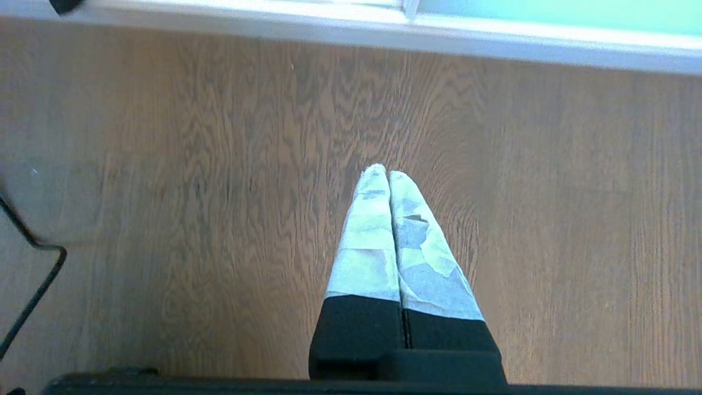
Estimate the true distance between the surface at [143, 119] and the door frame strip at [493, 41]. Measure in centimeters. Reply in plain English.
My estimate is 62.5cm.
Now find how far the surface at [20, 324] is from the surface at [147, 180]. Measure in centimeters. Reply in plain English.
Roughly 32.5cm in a straight line.
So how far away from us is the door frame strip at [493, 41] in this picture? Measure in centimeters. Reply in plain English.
It's roughly 59.7cm from the lens.
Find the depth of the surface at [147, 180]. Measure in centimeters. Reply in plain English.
Maybe 62.0cm.
